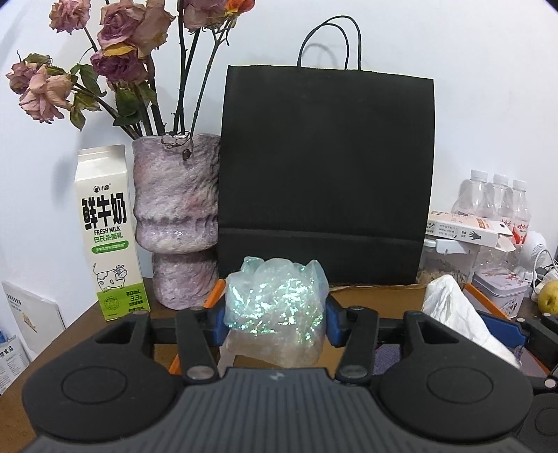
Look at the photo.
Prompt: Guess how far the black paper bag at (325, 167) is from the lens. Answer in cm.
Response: Close to 28.4 centimeters.

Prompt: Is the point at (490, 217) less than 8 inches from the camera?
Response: no

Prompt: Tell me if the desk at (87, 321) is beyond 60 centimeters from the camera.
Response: no

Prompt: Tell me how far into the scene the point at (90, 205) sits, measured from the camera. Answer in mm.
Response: Roughly 257 millimeters.

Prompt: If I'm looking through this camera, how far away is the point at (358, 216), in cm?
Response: It's roughly 29.2 centimeters from the lens.

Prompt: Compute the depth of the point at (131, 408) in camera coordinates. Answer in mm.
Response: Roughly 39 millimeters from the viewpoint.

